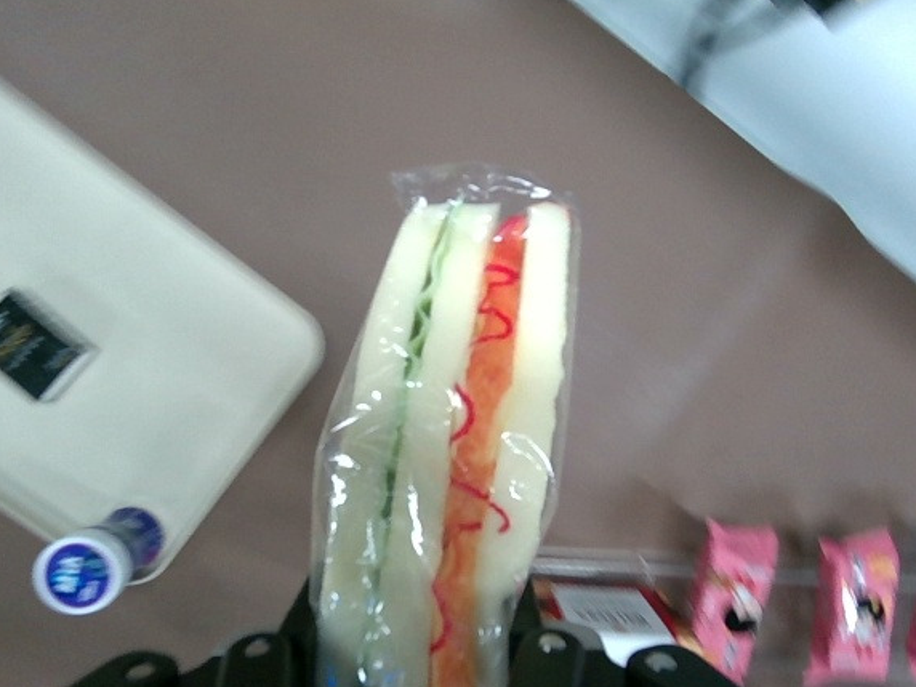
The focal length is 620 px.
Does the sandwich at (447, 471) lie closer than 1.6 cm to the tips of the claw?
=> No
